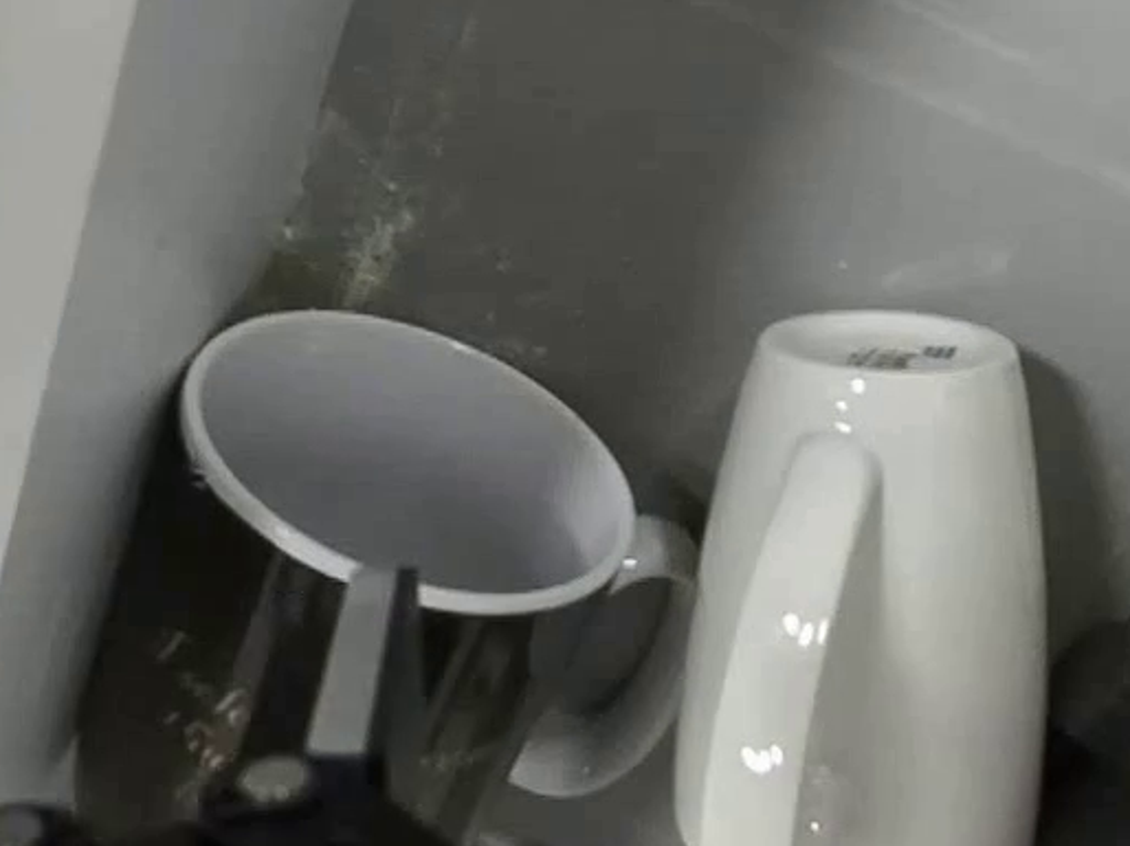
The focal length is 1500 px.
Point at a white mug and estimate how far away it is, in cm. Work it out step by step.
Location: (867, 649)
Opposite edges: (697, 612), (1044, 623)
Size in pixels = √((1044 - 697)² + (623 - 612)²) = 347 px
Actual size ≈ 6.3 cm
Depth = focal length × actual size / size in pixels = 1500 × 6.3 / 347 = 27.2 cm
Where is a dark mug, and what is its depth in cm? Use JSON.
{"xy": [368, 451], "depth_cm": 30.1}
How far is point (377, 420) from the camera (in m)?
0.305
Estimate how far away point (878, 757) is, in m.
0.264
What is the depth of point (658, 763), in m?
0.362
